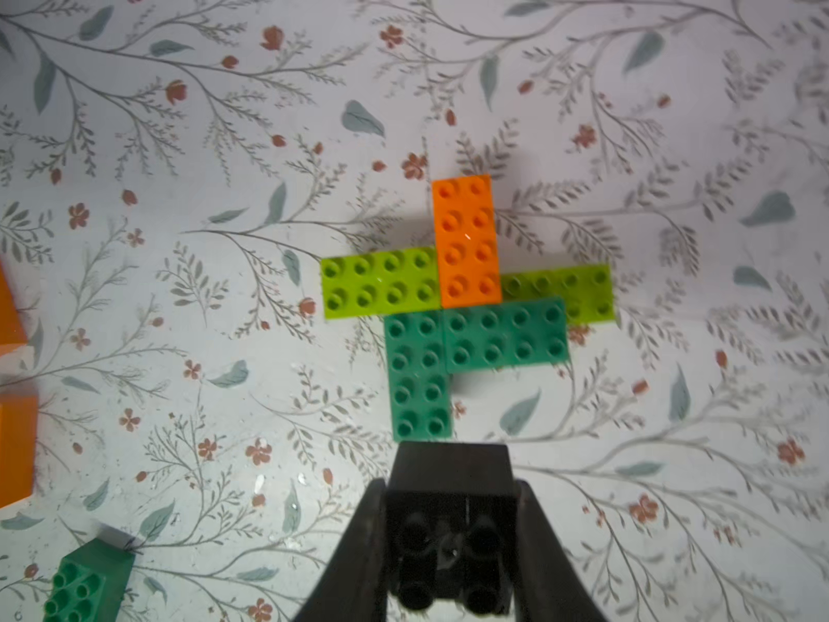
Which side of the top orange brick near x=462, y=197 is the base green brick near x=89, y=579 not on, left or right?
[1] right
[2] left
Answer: 1
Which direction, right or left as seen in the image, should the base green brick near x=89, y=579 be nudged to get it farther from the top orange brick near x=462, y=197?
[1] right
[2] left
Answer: 2
